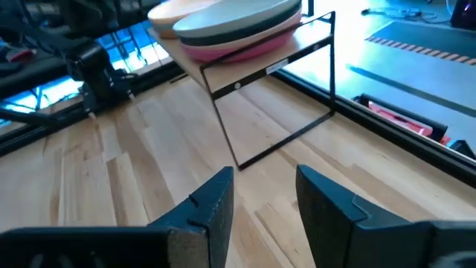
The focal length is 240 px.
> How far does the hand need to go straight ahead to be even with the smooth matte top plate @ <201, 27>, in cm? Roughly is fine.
23 cm
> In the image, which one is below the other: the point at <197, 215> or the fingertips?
the point at <197, 215>
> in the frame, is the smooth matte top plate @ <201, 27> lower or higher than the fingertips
higher
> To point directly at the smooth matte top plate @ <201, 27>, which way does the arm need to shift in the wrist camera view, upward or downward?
up
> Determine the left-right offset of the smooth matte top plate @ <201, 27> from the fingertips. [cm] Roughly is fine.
left 6 cm
